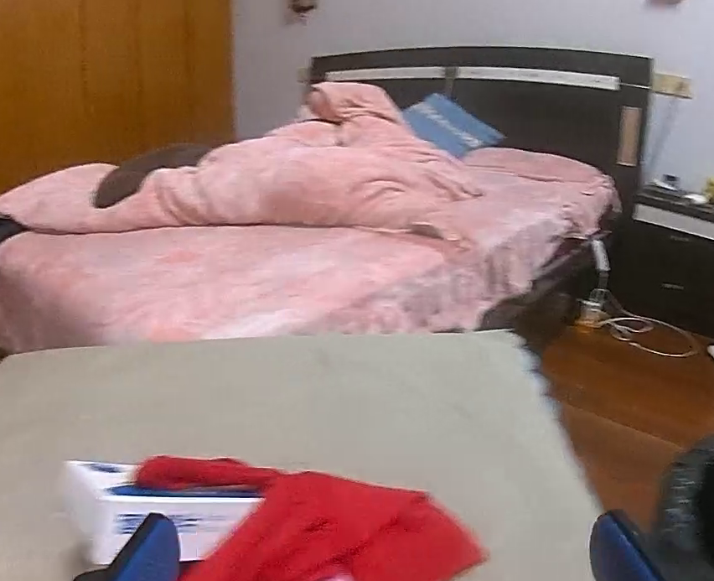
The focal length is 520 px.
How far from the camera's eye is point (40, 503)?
11.53 inches

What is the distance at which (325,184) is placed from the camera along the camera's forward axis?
3.678ft

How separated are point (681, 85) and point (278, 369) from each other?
215.3cm

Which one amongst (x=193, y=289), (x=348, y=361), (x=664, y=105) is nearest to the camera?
(x=348, y=361)

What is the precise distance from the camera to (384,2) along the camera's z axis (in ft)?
8.475

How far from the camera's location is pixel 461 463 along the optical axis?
13.19 inches

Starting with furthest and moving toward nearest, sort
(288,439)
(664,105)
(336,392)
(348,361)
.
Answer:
(664,105)
(348,361)
(336,392)
(288,439)

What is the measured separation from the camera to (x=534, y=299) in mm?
1306

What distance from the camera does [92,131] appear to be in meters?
2.844

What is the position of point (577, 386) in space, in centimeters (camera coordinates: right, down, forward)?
(62.6, 25.8, 134.5)

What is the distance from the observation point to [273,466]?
1.106 ft

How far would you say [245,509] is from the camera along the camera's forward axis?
232 millimetres

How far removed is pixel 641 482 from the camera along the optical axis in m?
0.962

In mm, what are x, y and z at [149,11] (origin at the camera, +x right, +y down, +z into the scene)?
(-1380, -1909, 2876)

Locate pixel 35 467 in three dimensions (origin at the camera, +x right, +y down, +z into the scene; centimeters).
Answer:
(-25.6, 12.8, 33.0)

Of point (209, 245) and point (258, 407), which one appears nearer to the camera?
point (258, 407)

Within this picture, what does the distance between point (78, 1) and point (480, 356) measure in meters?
3.321

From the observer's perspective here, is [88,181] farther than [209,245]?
Yes

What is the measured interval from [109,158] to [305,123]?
78.31 inches

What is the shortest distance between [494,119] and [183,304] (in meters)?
1.989

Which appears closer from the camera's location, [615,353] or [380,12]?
[615,353]

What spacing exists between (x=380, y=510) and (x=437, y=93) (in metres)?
2.517

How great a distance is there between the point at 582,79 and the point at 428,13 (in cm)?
91.7
